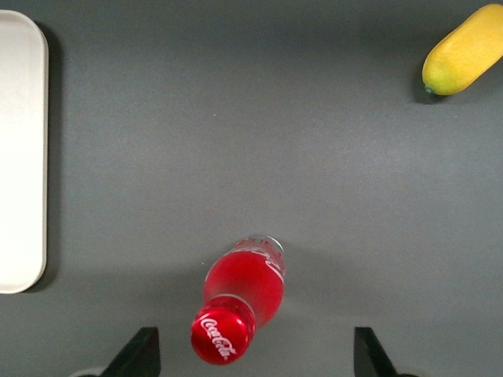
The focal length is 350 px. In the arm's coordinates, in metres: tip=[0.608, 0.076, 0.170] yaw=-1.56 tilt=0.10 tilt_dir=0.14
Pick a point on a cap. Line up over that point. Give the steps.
Cap: pixel (223, 328)
Spot straight below the gripper: (252, 334)
Error right in the image ≈ -0.011 m
Error up in the image ≈ 0.007 m
Image right, in the arm's axes = (cos(yaw), sin(yaw)) = (cos(-1.56), sin(-1.56)) = (0.011, -1.000)
Image up, in the arm's axes = (-sin(yaw), cos(yaw)) = (1.000, 0.011)
Move = error right × image right + error up × image up = -0.011 × (0.011, -1.000) + 0.007 × (1.000, 0.011) = (0.007, 0.011) m
Goal = tip + move = (0.608, 0.076) + (0.007, 0.011) = (0.615, 0.087) m
Distance to move = √(0.007² + 0.011²) = 0.013 m
Already lined up (within 0.02 m)? 0.013 < 0.02, so yes
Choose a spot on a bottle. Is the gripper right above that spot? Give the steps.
Bottle: pixel (245, 280)
Spot straight below the gripper: (252, 334)
Error right in the image ≈ -0.006 m
Error up in the image ≈ 0.018 m
Image right, in the arm's axes = (cos(yaw), sin(yaw)) = (cos(-1.56), sin(-1.56)) = (0.011, -1.000)
Image up, in the arm's axes = (-sin(yaw), cos(yaw)) = (1.000, 0.011)
Move = error right × image right + error up × image up = -0.006 × (0.011, -1.000) + 0.018 × (1.000, 0.011) = (0.018, 0.006) m
Goal = tip + move = (0.608, 0.076) + (0.018, 0.006) = (0.626, 0.082) m
Distance to move = √(0.018² + 0.006²) = 0.019 m
Lined up (within 0.02 m)? 0.019 < 0.02, so yes
